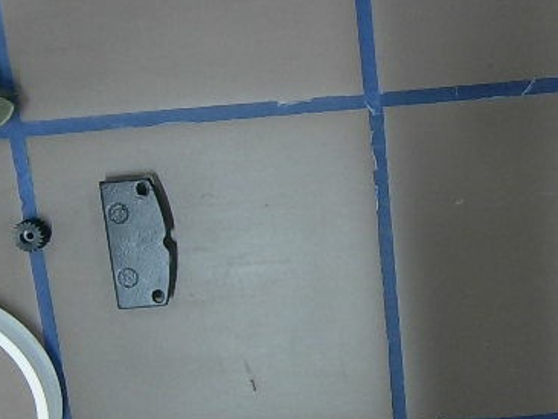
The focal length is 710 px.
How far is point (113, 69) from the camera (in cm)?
46.4
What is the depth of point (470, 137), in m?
0.474
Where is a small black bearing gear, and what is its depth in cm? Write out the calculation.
Location: (31, 233)
Opposite edges: (16, 238), (51, 230)
Size in pixels = √((51 − 16)² + (238 − 230)²) = 36 px
Real size ≈ 2.3 cm
Depth = focal length × real size ÷ size in pixels = 710 × 2.3 ÷ 36 = 45.4 cm
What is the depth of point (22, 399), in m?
0.505
